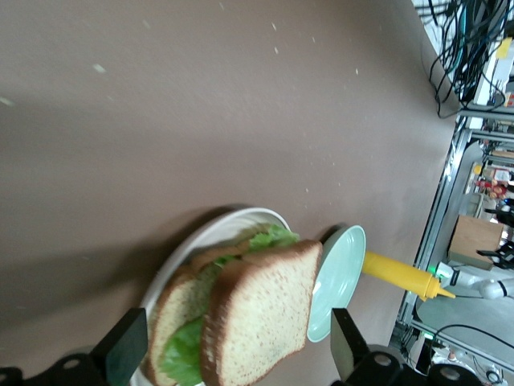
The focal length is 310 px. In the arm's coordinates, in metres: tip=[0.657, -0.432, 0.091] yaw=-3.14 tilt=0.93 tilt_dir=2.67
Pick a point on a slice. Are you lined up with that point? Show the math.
Slice: pixel (255, 322)
Spot straight below the gripper: (137, 246)
Offset right in the image ≈ 0.029 m
Offset up in the image ≈ -0.042 m
Image right, in the arm's axes = (cos(yaw), sin(yaw)) = (cos(-3.14), sin(-3.14)) = (-1.000, -0.002)
Image up, in the arm's axes = (-sin(yaw), cos(yaw)) = (0.002, -1.000)
Move = offset right * image right + offset up * image up = 0.029 * (-1.000, -0.002) + (-0.042) * (0.002, -1.000) = (-0.029, 0.042) m
Target = tip + move = (0.657, -0.432) + (-0.029, 0.042) = (0.628, -0.390) m
Distance to move = sqrt((-0.029)^2 + 0.042^2) = 0.051 m
Lined up (within 0.02 m)? 0.051 >= 0.02, so no
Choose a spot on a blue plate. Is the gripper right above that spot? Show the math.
Blue plate: pixel (345, 247)
Spot straight below the gripper: (137, 246)
Offset right in the image ≈ 0.355 m
Offset up in the image ≈ -0.198 m
Image right, in the arm's axes = (cos(yaw), sin(yaw)) = (cos(-3.14), sin(-3.14)) = (-1.000, -0.002)
Image up, in the arm's axes = (-sin(yaw), cos(yaw)) = (0.002, -1.000)
Move = offset right * image right + offset up * image up = 0.355 * (-1.000, -0.002) + (-0.198) * (0.002, -1.000) = (-0.355, 0.197) m
Target = tip + move = (0.657, -0.432) + (-0.355, 0.197) = (0.302, -0.235) m
Distance to move = sqrt((-0.355)^2 + 0.197^2) = 0.406 m
Lined up (within 0.02 m)? 0.406 >= 0.02, so no
